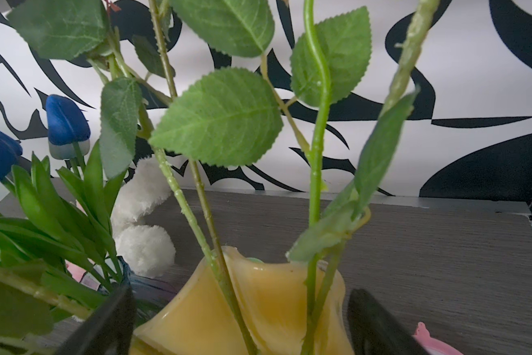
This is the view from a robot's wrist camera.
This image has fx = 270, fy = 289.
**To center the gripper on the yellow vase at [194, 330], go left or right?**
Left!

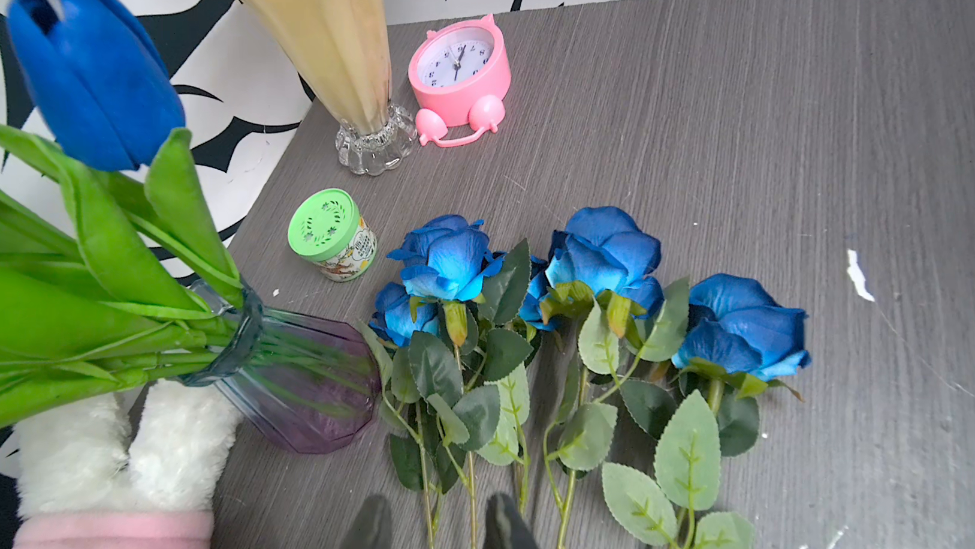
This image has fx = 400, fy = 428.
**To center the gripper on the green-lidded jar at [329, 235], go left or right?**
Left!

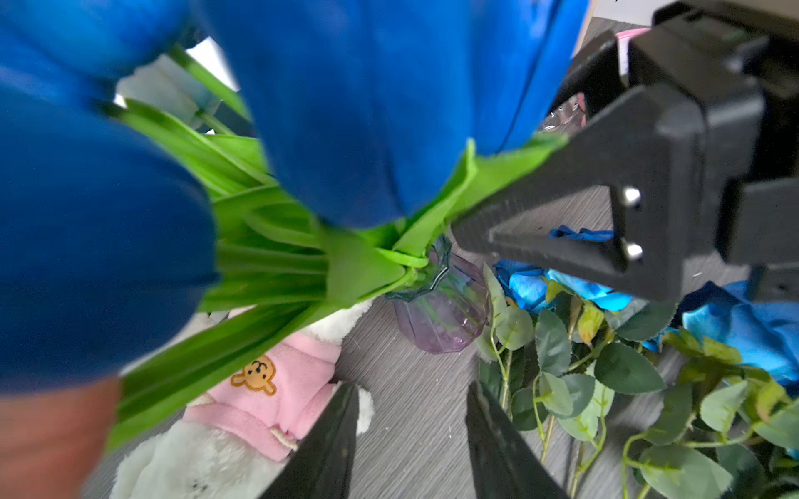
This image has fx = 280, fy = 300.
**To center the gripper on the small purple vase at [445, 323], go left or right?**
Right!

